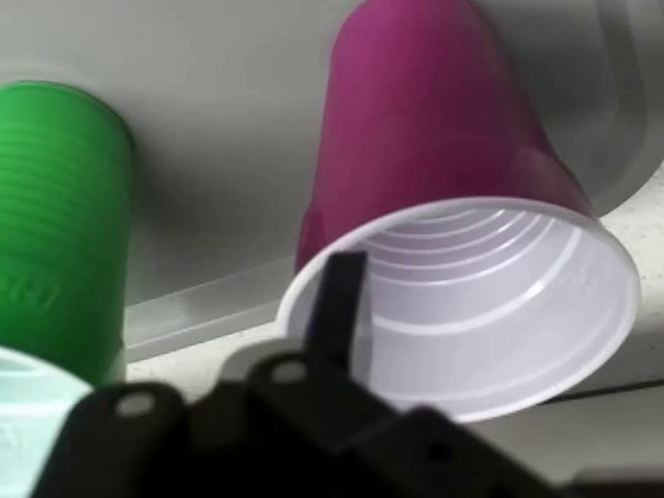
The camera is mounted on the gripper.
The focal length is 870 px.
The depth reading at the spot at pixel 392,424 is 9.8 cm.
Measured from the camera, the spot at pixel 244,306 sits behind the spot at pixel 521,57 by 8.3 cm.
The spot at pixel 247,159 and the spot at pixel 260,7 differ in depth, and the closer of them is the spot at pixel 260,7.
